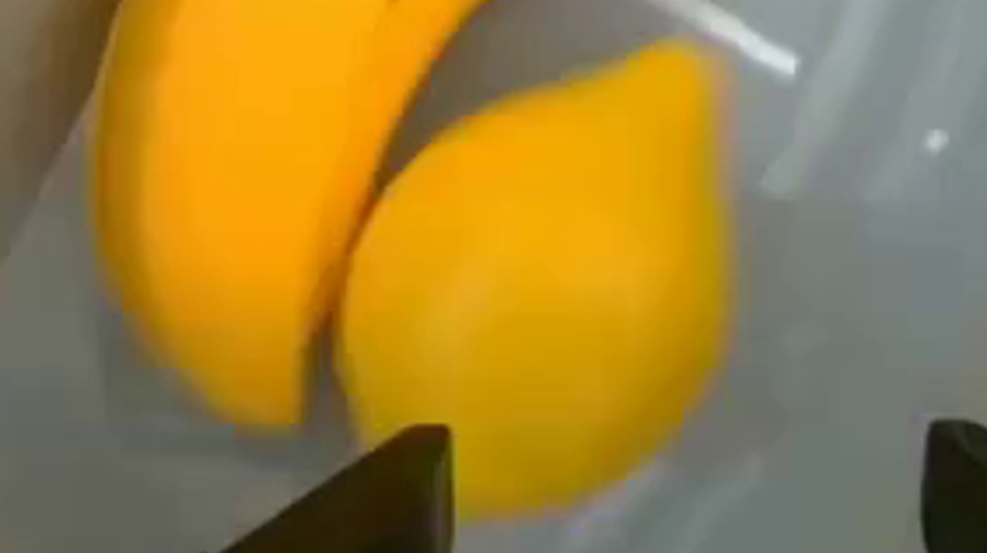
[request] The curved yellow banana never gets reached by a sideways scan starting at the image centre if the scan goes which way, left or right?
[reply] right
[request] Would a gripper nudging the curved yellow banana straight to the image's closest side edge push it left or right?
[reply] left
[request] If you rotated this photo by 180 degrees, would the yellow lemon be the higher of the two, compared with the curved yellow banana?
[reply] yes
[request] A horizontal line sweeps down the photo from the top edge. Which of the curved yellow banana or the yellow lemon does it touch first?
[reply] the curved yellow banana
